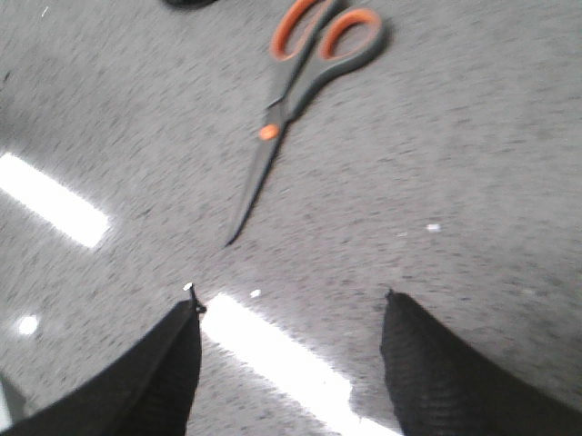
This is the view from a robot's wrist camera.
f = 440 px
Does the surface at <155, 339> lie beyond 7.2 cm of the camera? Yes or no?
Yes.
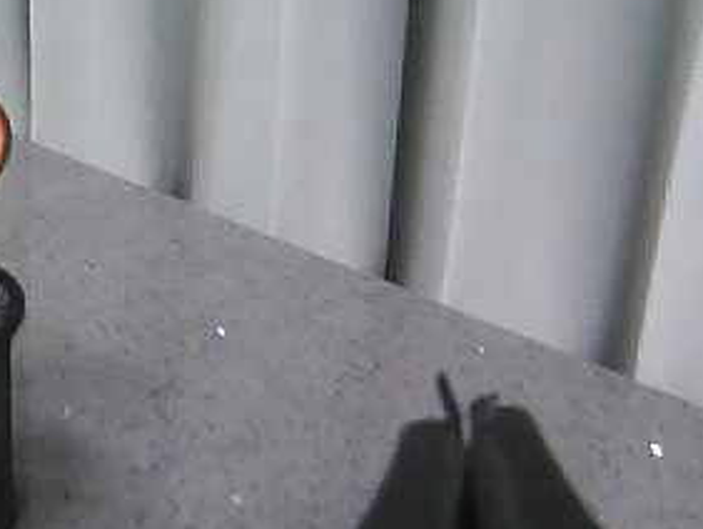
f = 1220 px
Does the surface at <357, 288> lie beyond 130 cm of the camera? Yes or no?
No.
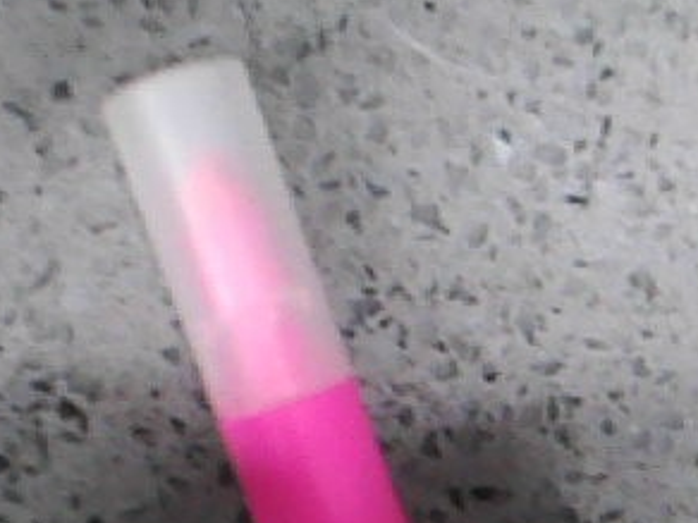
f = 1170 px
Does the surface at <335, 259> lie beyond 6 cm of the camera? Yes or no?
Yes.
